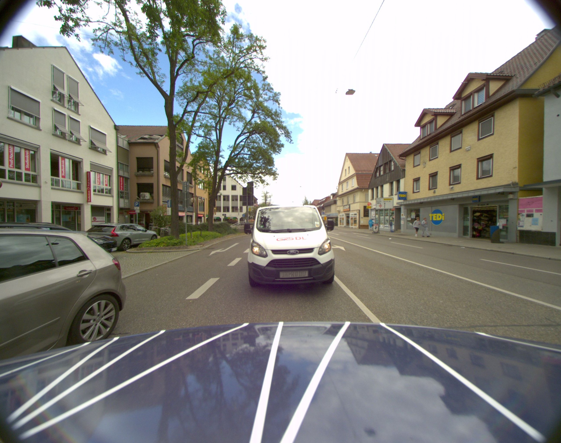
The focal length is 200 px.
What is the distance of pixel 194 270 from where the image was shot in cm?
714

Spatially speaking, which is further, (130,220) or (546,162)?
(130,220)

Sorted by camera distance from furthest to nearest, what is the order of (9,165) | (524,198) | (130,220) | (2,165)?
(130,220) > (2,165) > (9,165) > (524,198)

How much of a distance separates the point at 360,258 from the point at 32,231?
12.6 metres

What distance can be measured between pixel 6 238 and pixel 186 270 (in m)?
6.60

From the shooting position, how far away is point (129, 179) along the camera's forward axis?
24644 millimetres

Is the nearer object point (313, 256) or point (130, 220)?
point (313, 256)

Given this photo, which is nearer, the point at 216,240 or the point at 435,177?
the point at 216,240

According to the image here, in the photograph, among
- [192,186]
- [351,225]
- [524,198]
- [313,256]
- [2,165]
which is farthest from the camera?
[351,225]

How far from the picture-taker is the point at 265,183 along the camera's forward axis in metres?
21.7

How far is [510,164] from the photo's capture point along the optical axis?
11.9 m

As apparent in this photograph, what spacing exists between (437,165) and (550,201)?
28.0 feet

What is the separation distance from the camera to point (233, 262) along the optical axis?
8.20 m

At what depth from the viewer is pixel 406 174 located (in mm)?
21781

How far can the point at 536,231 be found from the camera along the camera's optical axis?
418 inches

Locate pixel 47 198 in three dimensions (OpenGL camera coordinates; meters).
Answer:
(-17.79, 1.93, -14.98)

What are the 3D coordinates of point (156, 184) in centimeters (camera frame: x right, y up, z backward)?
(-1581, 497, -2483)

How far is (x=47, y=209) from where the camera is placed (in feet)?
49.2

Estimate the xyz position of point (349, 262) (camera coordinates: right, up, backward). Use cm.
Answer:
(257, -146, -746)

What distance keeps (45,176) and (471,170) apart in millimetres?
31589

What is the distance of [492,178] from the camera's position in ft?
42.3

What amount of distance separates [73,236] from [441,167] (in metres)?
25.3

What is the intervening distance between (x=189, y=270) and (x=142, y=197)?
75.8ft
